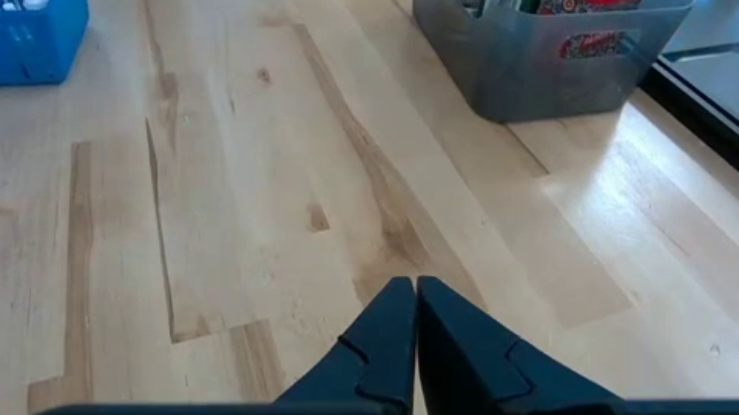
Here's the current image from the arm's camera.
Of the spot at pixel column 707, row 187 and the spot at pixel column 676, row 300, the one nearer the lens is the spot at pixel column 676, row 300.
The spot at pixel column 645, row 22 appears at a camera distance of 30.3 centimeters.
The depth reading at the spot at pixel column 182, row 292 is 24.3 centimeters.
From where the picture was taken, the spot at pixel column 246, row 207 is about 28.2 centimeters away.
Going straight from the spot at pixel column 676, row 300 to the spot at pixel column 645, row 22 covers 16.8 centimeters.
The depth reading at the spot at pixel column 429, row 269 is 26.1 centimeters.
